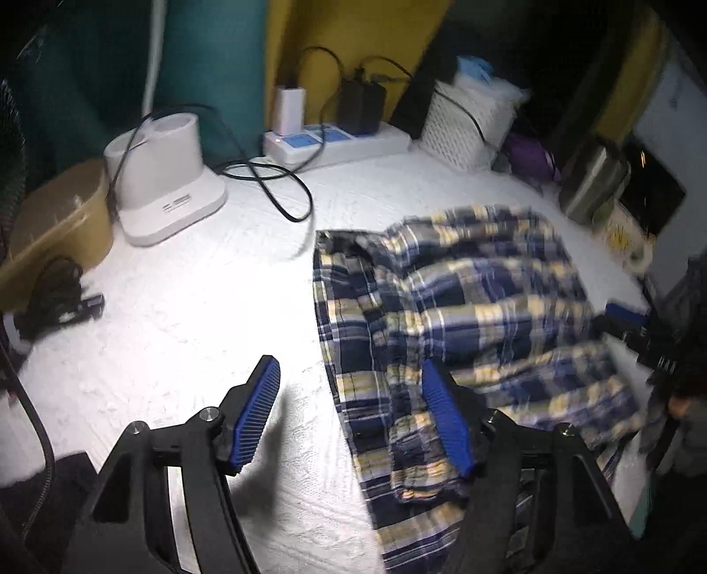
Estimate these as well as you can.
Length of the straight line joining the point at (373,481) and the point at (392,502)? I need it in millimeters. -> Approximately 15mm.
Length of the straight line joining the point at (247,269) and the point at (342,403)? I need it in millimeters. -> Approximately 111mm.
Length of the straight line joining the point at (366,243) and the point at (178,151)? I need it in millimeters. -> Approximately 182mm.
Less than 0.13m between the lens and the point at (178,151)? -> No.
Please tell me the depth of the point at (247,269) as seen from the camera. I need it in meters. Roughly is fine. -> Approximately 0.18m.
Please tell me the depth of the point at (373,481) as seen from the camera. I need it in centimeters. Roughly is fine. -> Approximately 11cm.
